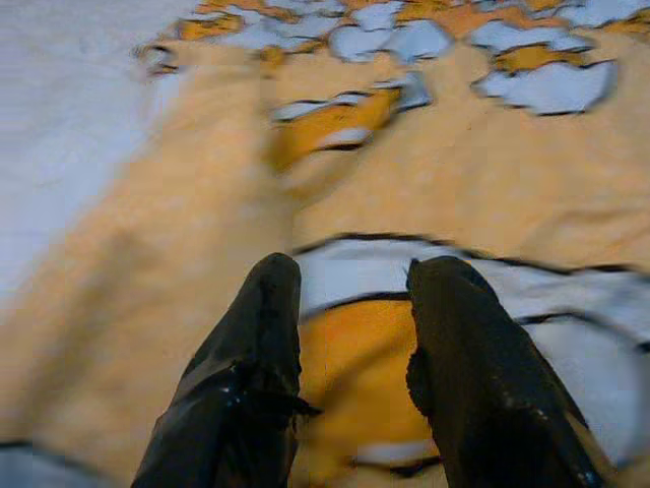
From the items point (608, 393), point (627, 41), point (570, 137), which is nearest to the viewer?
point (608, 393)

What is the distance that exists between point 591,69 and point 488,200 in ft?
0.76

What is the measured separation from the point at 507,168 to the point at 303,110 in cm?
19.7

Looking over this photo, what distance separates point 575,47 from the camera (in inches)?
17.45

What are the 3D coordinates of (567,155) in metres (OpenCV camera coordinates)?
(0.186, -0.065, 0.309)

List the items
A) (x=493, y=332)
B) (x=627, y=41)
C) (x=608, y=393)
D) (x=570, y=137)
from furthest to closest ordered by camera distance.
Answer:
1. (x=627, y=41)
2. (x=570, y=137)
3. (x=608, y=393)
4. (x=493, y=332)

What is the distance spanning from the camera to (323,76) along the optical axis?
1.526ft

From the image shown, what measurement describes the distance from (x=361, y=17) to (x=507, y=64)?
0.888ft

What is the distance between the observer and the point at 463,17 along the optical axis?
1.837 ft

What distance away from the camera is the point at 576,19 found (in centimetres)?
50.5

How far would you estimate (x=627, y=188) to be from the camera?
0.917 feet

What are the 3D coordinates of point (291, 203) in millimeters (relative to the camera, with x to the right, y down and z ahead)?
(-21, -26, 292)

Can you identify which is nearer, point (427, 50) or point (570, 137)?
point (570, 137)

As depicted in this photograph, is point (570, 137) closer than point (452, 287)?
No

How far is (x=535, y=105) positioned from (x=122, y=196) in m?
0.35

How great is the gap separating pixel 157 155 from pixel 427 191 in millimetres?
190

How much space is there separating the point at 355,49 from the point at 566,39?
241 mm

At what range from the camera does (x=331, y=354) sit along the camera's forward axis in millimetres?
232

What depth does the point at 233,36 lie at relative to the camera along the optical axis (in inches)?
24.14

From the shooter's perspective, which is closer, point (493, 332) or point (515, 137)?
point (493, 332)

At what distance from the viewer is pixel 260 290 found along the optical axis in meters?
0.08

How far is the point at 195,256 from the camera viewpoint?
0.23 m

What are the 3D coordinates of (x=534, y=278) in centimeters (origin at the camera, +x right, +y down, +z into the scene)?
(12.7, 2.2, 24.4)
